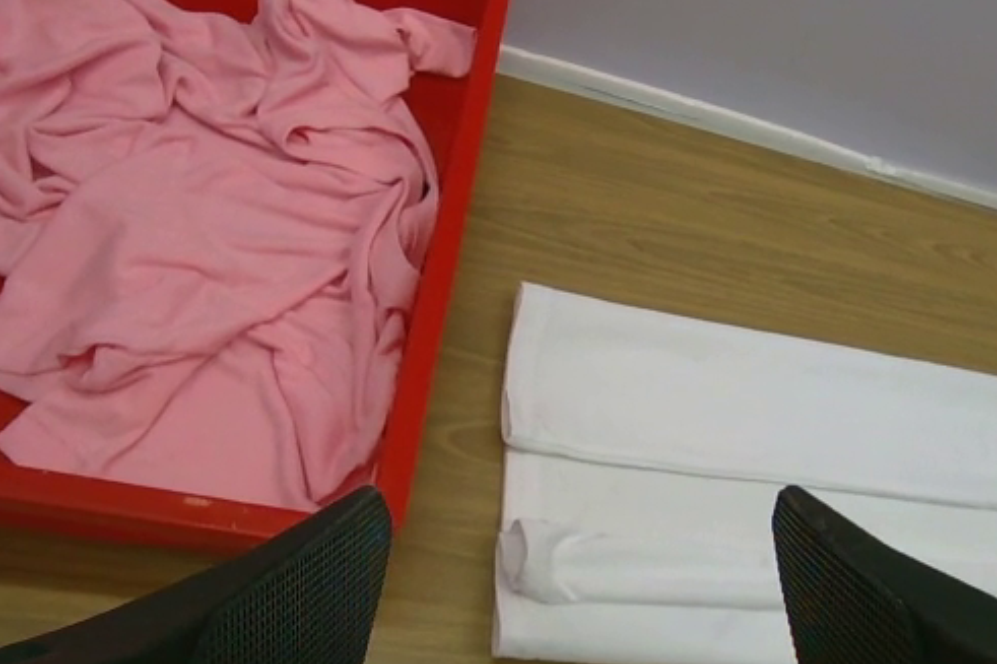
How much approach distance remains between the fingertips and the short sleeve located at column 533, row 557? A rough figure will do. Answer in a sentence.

In the pointing direction, the distance still to close between the jaws and the short sleeve located at column 533, row 557 is 10 cm.

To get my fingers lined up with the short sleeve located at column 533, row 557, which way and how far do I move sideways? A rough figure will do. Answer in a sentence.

In the left-right direction, the short sleeve located at column 533, row 557 is displaced from the claw by 3 cm to the left.

